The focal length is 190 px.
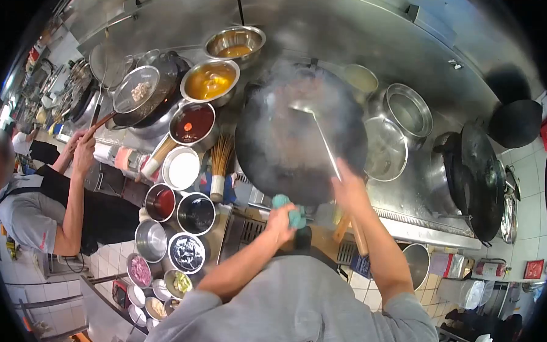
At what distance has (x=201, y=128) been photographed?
2.243 ft

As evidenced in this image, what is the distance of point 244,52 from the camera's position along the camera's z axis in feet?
3.193

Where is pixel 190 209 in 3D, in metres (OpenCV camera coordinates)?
(-0.333, 0.150, 0.686)

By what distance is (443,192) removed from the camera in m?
0.711

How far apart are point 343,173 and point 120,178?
1.666m

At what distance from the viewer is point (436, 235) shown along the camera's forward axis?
65.3cm

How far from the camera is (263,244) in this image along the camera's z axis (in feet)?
1.437

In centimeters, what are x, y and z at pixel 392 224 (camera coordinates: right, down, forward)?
(54.9, 23.6, 70.6)

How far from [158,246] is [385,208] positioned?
1.039 metres

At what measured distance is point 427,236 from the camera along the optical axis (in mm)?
662

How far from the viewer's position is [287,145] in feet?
2.156

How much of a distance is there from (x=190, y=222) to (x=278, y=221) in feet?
1.417

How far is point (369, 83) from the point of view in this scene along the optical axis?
0.808 m

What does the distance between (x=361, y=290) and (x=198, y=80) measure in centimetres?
189.2

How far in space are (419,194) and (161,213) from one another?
127.3cm

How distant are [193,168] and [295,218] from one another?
0.433 metres

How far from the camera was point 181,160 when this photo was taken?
68.8cm

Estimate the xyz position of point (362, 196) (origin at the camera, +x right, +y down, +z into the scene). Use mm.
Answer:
(214, 60, 412)
